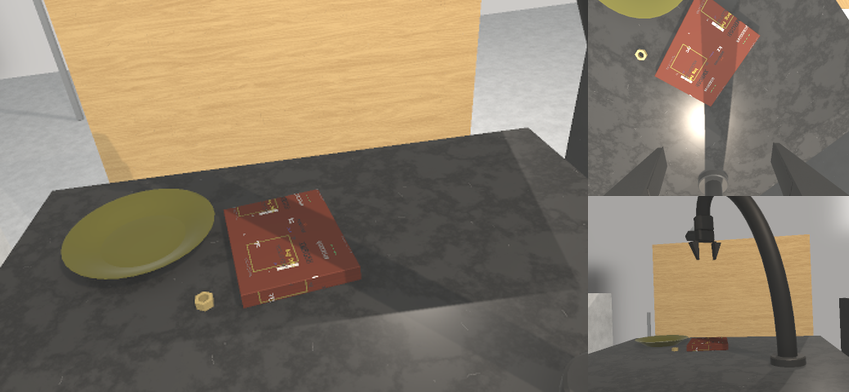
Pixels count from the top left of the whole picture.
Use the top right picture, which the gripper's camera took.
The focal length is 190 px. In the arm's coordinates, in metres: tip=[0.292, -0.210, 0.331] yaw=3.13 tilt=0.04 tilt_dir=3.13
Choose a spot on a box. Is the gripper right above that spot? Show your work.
Box: at (706, 50)
Going straight down, the gripper lands at: (708, 55)
Offset right in the image: about -0.004 m
Offset up in the image: about 0.009 m
Image right, in the arm's axes = (cos(yaw), sin(yaw)) = (cos(3.13), sin(3.13)) = (-1.000, 0.012)
Image up, in the arm's axes = (-sin(yaw), cos(yaw)) = (-0.012, -1.000)
Move = offset right * image right + offset up * image up = -0.004 * (-1.000, 0.012) + 0.009 * (-0.012, -1.000) = (0.004, -0.009) m
Target = tip + move = (0.292, -0.210) + (0.004, -0.009) = (0.296, -0.219) m
Distance to move = sqrt(0.004^2 + (-0.009)^2) = 0.010 m
Lined up (within 0.02 m)? 0.010 < 0.02, so yes
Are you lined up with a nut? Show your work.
Nut: at (639, 56)
Going straight down, the gripper lands at: (708, 55)
Offset right in the image: about -0.140 m
Offset up in the image: about 0.001 m
Image right, in the arm's axes = (cos(yaw), sin(yaw)) = (cos(3.13), sin(3.13)) = (-1.000, 0.012)
Image up, in the arm's axes = (-sin(yaw), cos(yaw)) = (-0.012, -1.000)
Move = offset right * image right + offset up * image up = -0.140 * (-1.000, 0.012) + 0.001 * (-0.012, -1.000) = (0.140, -0.003) m
Target = tip + move = (0.292, -0.210) + (0.140, -0.003) = (0.432, -0.213) m
Distance to move = sqrt(0.140^2 + (-0.003)^2) = 0.140 m
Lined up (within 0.02 m)? 0.140 >= 0.02, so no
